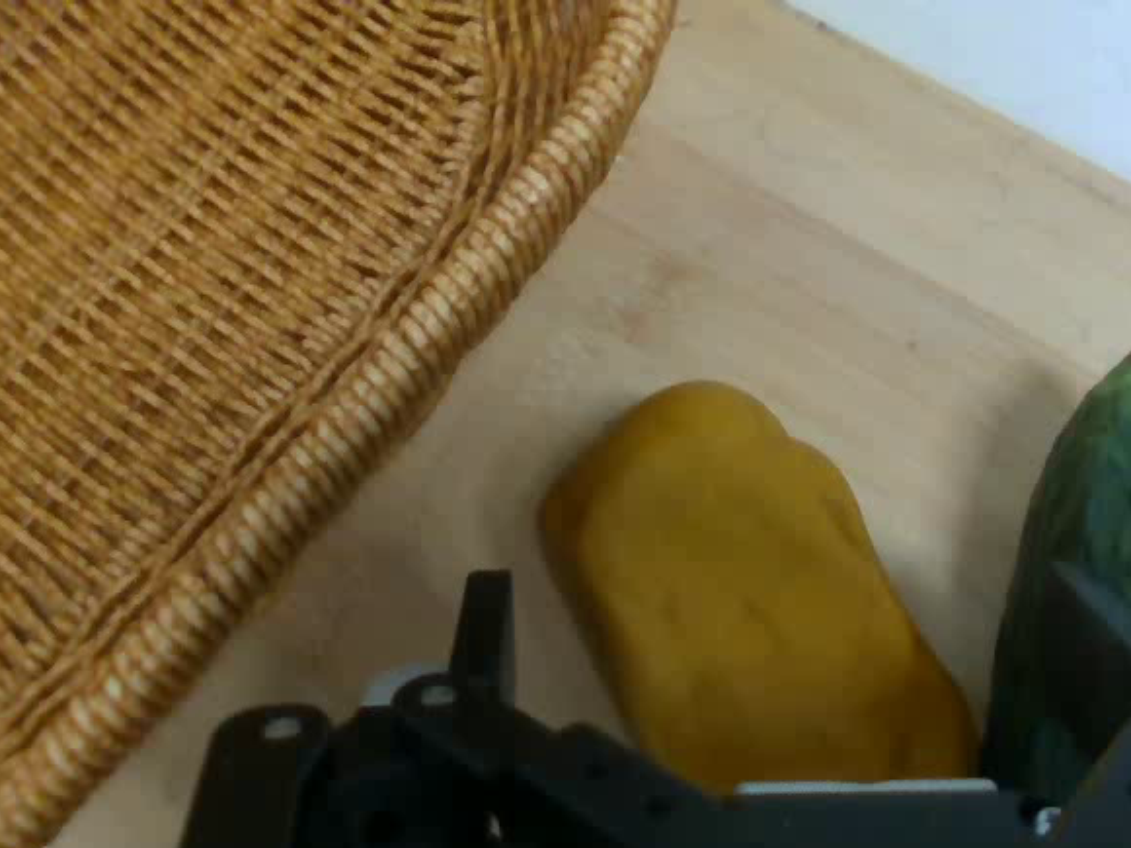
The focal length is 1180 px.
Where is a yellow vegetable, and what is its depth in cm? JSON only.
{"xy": [761, 652], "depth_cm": 18.2}
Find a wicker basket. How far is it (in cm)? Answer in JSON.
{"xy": [246, 223], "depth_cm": 26.1}
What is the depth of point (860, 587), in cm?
18.5
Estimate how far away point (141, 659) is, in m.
0.159
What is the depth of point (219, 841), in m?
0.107
